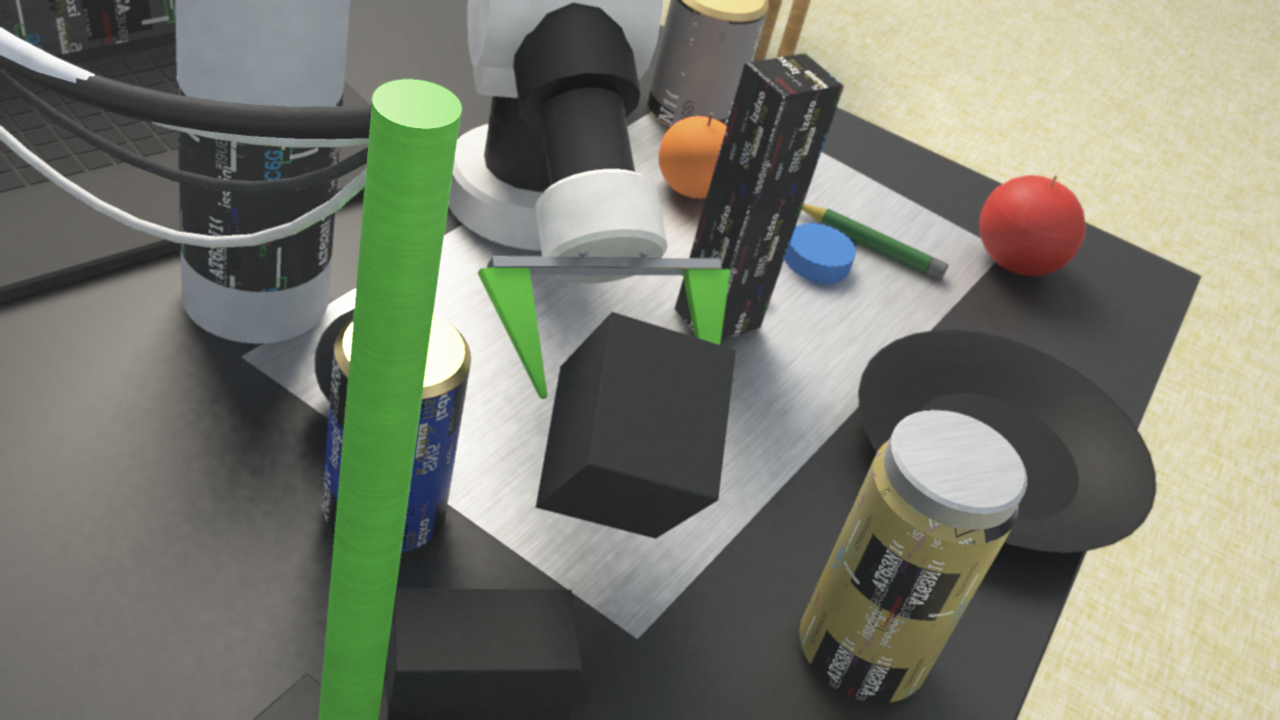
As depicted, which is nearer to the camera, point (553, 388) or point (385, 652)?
point (385, 652)

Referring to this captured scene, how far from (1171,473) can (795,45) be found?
93.2 centimetres

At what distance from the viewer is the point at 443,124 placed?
0.380m

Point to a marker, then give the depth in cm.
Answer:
(878, 241), 101.9 cm

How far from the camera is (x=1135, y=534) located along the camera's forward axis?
2.035 m

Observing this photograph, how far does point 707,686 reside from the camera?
706 millimetres

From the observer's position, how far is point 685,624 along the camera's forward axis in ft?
2.404

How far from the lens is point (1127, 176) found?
2832 mm

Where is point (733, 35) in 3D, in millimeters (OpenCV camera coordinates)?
(70, -243, 1034)

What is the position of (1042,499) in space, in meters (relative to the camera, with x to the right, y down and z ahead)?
(0.250, 0.087, 0.857)

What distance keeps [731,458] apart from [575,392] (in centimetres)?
17.6

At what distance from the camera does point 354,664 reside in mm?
538

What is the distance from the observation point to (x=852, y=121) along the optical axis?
116.6 cm

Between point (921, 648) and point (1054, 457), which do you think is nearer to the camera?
point (921, 648)

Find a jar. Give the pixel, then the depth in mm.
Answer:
[911, 554], 641 mm

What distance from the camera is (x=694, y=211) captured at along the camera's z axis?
3.342 ft

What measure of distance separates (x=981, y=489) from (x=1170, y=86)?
9.377 feet

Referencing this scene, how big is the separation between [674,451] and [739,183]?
242 mm

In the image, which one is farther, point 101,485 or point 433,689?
point 101,485
